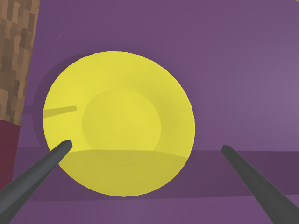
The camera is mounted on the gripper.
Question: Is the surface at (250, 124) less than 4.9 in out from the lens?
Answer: No.

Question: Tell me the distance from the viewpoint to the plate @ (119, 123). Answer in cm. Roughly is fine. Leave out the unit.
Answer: 22

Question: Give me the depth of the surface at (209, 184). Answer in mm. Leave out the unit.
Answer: 241

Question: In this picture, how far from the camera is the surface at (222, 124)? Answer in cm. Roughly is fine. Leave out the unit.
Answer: 21

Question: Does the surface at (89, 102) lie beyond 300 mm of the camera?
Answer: No.

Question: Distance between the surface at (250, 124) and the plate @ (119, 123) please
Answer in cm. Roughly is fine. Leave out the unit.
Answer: 21

